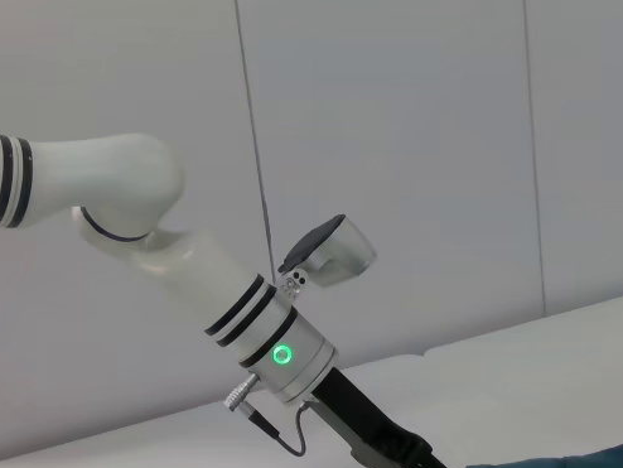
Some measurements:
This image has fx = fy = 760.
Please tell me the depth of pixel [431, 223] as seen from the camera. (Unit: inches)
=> That's 36.9in.
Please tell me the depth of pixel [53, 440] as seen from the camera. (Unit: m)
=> Looks like 0.839m.
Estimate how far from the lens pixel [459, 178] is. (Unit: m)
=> 0.937m from the camera.
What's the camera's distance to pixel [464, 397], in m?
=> It's 0.821m away.
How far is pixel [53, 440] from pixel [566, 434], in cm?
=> About 53.6cm.
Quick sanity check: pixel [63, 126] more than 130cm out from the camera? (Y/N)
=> N
